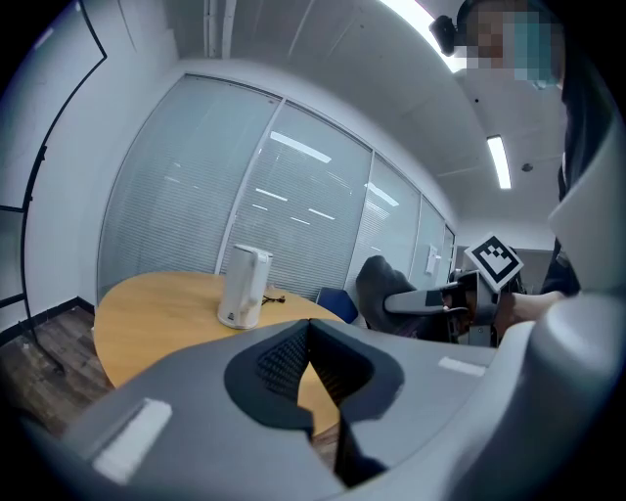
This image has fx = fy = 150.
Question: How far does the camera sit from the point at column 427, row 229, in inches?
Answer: 79.7 inches.

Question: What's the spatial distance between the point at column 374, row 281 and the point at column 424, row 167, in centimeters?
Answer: 295.4 centimeters.

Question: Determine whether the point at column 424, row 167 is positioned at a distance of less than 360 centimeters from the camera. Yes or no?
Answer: Yes.

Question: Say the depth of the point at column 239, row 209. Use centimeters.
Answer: 99.4 centimeters.

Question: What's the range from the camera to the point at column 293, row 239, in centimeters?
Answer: 116.9 centimeters.

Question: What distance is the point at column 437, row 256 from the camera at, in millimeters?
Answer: 2234 millimeters.

